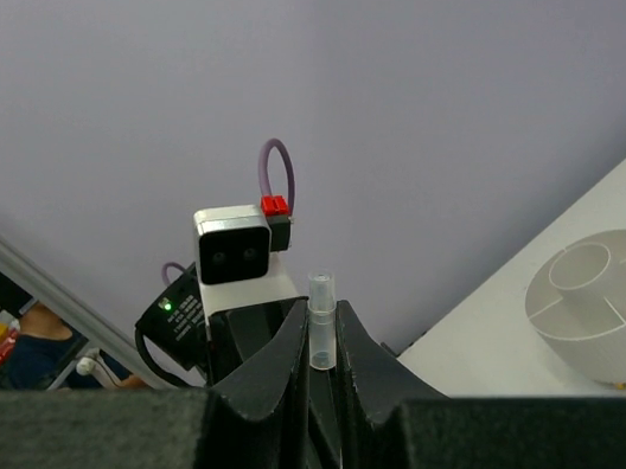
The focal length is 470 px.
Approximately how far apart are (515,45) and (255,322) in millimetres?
660

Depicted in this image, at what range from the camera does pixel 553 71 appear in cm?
72.0

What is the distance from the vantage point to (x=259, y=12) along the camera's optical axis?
66.6cm

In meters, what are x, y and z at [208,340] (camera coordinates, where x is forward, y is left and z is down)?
(0.266, 0.060, 0.061)

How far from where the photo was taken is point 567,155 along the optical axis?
760 mm

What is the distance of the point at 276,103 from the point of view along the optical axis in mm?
702

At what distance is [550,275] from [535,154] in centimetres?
35.2

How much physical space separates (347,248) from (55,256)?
46.4cm

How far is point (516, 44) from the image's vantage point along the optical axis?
2.314 ft

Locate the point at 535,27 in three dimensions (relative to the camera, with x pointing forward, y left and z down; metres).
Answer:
(0.701, -0.339, -0.315)

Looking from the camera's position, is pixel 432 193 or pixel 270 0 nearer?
pixel 270 0

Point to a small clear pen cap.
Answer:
(320, 323)

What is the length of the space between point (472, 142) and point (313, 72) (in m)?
0.28

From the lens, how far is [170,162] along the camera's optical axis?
0.71m

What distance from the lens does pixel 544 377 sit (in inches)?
21.08

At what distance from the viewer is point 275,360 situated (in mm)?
94

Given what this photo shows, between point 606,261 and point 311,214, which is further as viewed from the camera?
point 311,214

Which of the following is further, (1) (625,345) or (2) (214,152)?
(2) (214,152)
